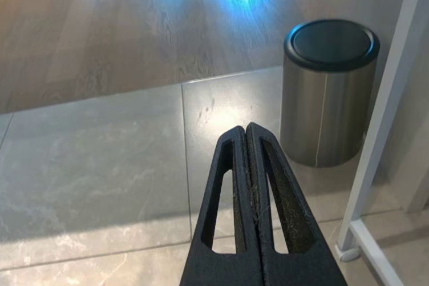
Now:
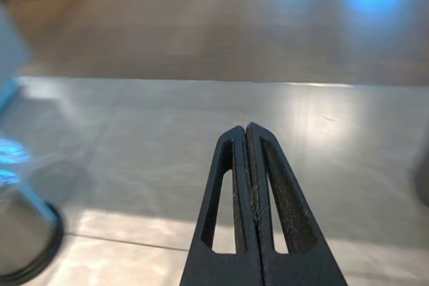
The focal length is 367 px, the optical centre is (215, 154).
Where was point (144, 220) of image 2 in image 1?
[50, 240]
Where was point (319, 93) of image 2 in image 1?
[195, 89]
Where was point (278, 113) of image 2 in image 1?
[162, 114]
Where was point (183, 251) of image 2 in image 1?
[93, 258]
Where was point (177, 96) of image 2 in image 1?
[64, 119]
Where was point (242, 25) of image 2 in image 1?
[117, 41]
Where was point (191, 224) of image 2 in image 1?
[96, 231]
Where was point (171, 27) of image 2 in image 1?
[49, 54]
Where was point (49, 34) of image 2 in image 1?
out of view
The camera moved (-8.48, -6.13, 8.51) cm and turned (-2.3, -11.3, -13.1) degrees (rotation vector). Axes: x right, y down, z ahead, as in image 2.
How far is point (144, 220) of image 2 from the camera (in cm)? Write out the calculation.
In image 1: (50, 240)
Lens distortion: small
Without the rotation = (50, 240) rotated by (2.3, 11.3, 13.1) degrees = (119, 191)
Shift in y = 191 - 220 = -29 px
Pixels from centre = 191 - 154 = 37 px
Depth = (focal length * move down - pixels from centre * move ahead) / shift = (367 * (-6.13) - 37 * 8.51) / (-29) = (-2249.71 - 314.87) / (-29) = -2564.58 / (-29) = 88.4 cm
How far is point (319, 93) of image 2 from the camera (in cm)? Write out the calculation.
In image 1: (195, 89)
Lens distortion: small
Without the rotation = (195, 89) rotated by (2.3, 11.3, 13.1) degrees = (285, 78)
Shift in x = 285 - 319 = -34 px
Pixels from centre = 285 - 215 = 70 px
Depth = (focal length * move right - pixels from centre * move ahead) / shift = (367 * (-8.48) - 70 * 8.51) / (-34) = (-3112.16 - 595.7) / (-34) = -3707.86 / (-34) = 109.1 cm
